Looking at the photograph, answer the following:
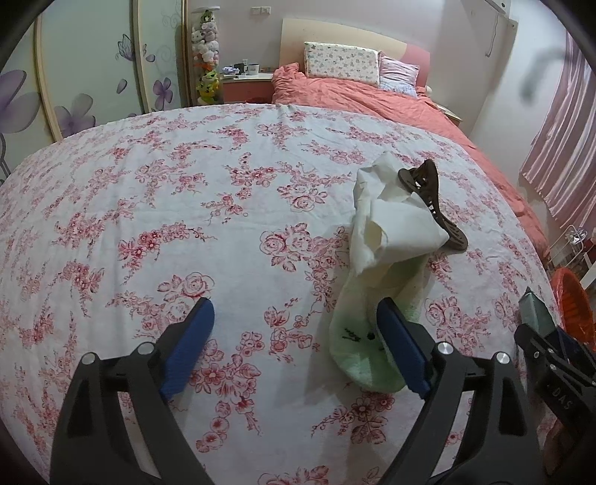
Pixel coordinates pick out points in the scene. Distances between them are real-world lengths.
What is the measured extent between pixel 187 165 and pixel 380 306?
0.663ft

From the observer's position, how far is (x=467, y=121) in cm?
200.3

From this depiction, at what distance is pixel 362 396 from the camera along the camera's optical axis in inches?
3.74

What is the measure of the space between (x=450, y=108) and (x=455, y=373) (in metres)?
3.035

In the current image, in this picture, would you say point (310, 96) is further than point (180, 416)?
Yes

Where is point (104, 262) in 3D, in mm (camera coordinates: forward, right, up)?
(123, -139, -13)

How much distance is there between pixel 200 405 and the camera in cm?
8.4

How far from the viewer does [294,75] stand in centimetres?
134.9

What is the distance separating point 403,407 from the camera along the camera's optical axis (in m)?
0.090

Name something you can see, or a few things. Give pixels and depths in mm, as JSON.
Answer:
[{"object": "table", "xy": [148, 186], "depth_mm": 174}, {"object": "brown hair clip", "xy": [436, 201], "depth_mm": 124}, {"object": "light-green sock", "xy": [357, 335], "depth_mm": 109}, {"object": "crumpled white tissue", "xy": [387, 220], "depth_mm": 102}]

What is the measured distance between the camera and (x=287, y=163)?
0.207m

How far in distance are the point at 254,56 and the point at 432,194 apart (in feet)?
7.147

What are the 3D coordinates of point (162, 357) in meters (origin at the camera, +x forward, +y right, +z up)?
(0.065, -0.049, -0.041)

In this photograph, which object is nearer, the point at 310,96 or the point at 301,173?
the point at 301,173

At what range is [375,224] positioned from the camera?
0.100 metres

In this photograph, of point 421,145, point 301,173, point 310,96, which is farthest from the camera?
point 310,96

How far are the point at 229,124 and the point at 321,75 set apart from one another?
5.588ft

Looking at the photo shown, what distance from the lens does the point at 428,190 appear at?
123mm
